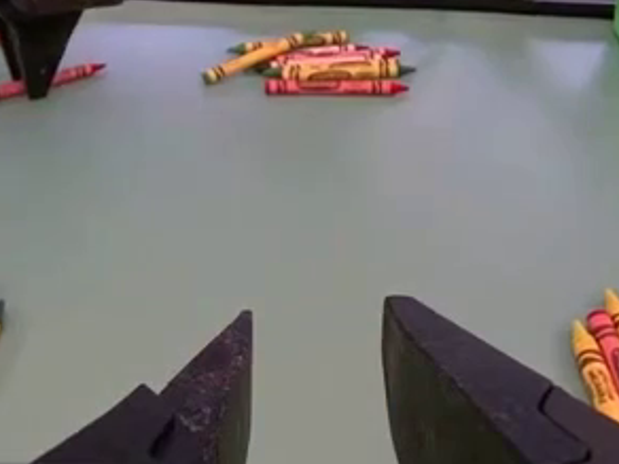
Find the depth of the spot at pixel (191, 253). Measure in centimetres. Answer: 30.6 cm
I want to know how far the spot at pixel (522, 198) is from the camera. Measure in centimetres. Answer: 35.2 cm
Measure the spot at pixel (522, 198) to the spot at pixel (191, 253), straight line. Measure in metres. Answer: 0.166 m
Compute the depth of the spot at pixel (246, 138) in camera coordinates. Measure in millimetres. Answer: 393 mm
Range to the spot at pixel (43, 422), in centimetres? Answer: 22.8 cm
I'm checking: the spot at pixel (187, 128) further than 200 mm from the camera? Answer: yes
